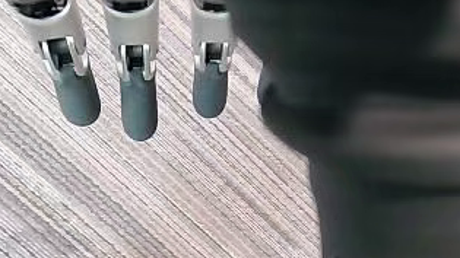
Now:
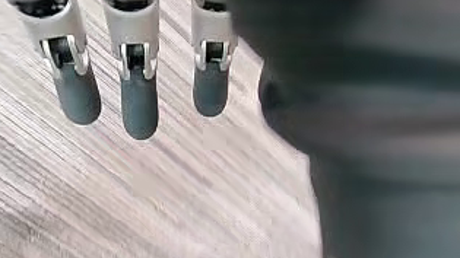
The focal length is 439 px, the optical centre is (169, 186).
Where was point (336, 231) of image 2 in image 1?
on the gripper
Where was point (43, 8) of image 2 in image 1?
on the gripper
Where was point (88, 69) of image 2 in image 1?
on the gripper
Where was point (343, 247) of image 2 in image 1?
on the gripper
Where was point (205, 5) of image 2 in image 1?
on the gripper
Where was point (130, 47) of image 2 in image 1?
on the gripper
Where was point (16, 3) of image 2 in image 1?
on the gripper
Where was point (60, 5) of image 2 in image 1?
on the gripper
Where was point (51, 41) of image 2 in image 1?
on the gripper
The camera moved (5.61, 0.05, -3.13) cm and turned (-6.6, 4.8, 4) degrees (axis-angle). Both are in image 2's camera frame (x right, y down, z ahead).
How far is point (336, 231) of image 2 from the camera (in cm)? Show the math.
Match in image 1: it moves with the camera, so can't triangulate
Estimated depth ≈ 6.3 cm
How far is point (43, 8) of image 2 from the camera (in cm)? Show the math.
Match in image 1: it moves with the camera, so can't triangulate
Estimated depth ≈ 11.9 cm
